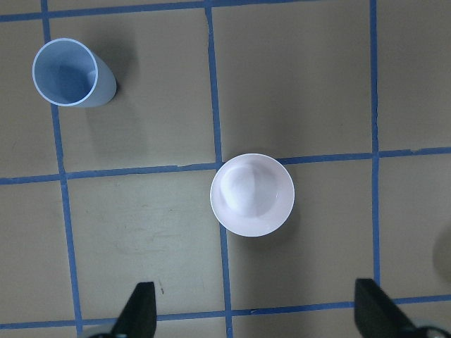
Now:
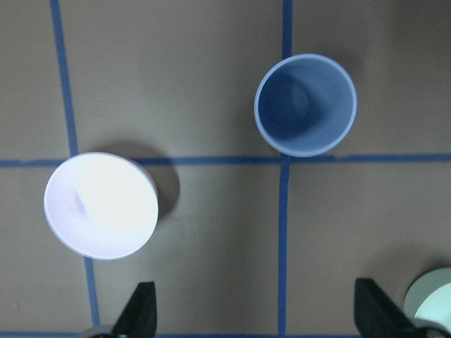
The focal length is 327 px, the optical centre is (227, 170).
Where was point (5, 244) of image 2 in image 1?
[159, 234]
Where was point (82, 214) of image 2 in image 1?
[225, 204]
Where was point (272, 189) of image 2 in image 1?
[366, 178]
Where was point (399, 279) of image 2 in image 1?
out of view
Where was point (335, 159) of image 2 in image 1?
[411, 152]
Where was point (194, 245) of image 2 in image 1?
[308, 225]
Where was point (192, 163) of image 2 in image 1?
[307, 161]
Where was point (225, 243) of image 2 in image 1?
[332, 222]
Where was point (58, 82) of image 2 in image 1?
[209, 106]
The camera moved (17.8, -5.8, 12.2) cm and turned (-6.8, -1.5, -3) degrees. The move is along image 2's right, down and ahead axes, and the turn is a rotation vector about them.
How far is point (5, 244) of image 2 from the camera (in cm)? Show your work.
Match in image 1: (159, 234)
Lens distortion: small
Corrected for the turn = (159, 234) rotated by (6.8, 1.5, 3) degrees = (167, 191)
Shift in x = 167 - 5 = 162 px
Pixels from centre = 167 - 227 = -60 px
Depth = (focal length · move right - pixels from centre · move ahead) / shift = (327 · 17.8 - (-60) · 12.2) / 162 = (5820.6 - (-732)) / 162 = 6552.6 / 162 = 40.4 cm
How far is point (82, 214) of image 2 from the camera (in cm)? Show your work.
Match in image 1: (225, 204)
Lens distortion: small
Corrected for the turn = (225, 204) rotated by (6.8, 1.5, 3) degrees = (233, 165)
Shift in x = 233 - 82 = 151 px
Pixels from centre = 233 - 227 = 6 px
Depth = (focal length · move right - pixels from centre · move ahead) / shift = (327 · 17.8 - 6 · 12.2) / 151 = (5820.6 - 73.2) / 151 = 5747.4 / 151 = 38.1 cm
